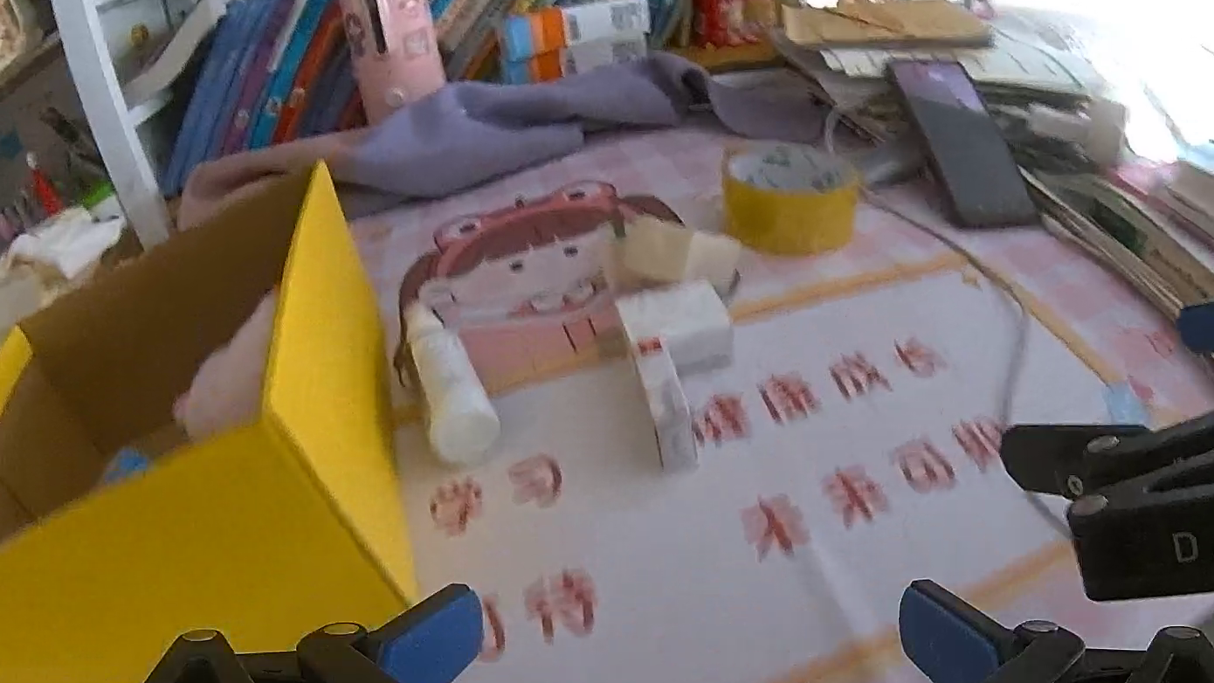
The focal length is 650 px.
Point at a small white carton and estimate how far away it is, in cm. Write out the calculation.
Location: (665, 401)
Endpoints: (651, 349), (684, 469)
Apparent size = √((684 - 651)² + (469 - 349)²) = 124 px
True size ≈ 5.4 cm
Depth = focal length · true size / apparent size = 650 · 5.4 / 124 = 28.3 cm
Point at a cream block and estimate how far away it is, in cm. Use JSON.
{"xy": [675, 252], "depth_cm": 32.1}
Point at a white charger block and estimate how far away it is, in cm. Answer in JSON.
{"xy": [679, 326], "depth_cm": 30.1}
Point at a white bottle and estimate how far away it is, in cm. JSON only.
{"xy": [452, 387], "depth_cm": 27.3}
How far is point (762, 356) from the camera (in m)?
0.320
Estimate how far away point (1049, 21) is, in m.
0.768
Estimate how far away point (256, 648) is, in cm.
19.0
